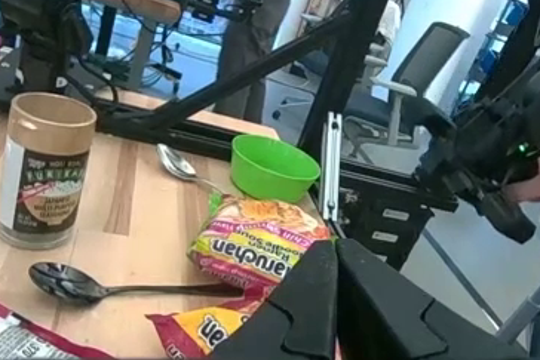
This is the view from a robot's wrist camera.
**To drag the small can seen at (30,182) away from the packet seen at (254,240), should I pull it leftward in the picture?**
yes

**If the picture were rotated 270 degrees clockwise, would the small can seen at (30,182) appear below or above the packet seen at (254,240)?**
below

**Which side of centre, left or right, is the only one the white label seen at (14,156) is present in?**
left

